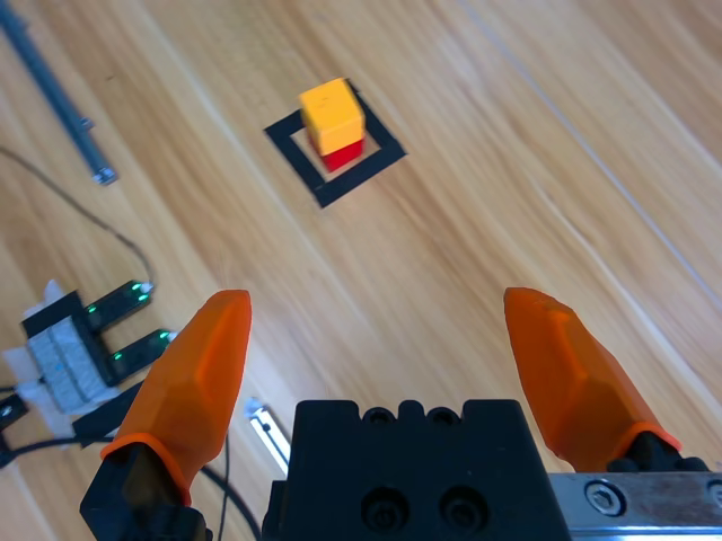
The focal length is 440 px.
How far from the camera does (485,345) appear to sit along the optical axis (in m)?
0.405

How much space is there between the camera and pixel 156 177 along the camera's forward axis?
1.392 ft

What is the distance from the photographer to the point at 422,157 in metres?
0.437

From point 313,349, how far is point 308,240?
102mm

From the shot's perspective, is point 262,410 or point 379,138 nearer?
point 262,410

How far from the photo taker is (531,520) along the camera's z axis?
63mm

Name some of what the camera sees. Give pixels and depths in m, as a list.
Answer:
- thin grey rod [51, 87]: 0.422 m
- rectangle [296, 156]: 0.433 m

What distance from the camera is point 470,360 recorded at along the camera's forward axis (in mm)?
402

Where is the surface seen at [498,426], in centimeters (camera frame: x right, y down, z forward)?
(2.4, 2.6, 7.8)

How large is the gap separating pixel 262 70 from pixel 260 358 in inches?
11.43

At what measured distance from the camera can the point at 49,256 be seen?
40.6cm

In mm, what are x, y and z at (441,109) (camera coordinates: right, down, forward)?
(82, -173, 447)

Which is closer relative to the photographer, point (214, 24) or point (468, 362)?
point (468, 362)

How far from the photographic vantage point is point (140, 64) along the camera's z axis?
17.56 inches

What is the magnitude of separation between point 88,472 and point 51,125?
0.330 m

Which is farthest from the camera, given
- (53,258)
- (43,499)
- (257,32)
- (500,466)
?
(257,32)

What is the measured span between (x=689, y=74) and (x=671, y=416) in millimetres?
355

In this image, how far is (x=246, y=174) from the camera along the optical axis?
42.8 cm
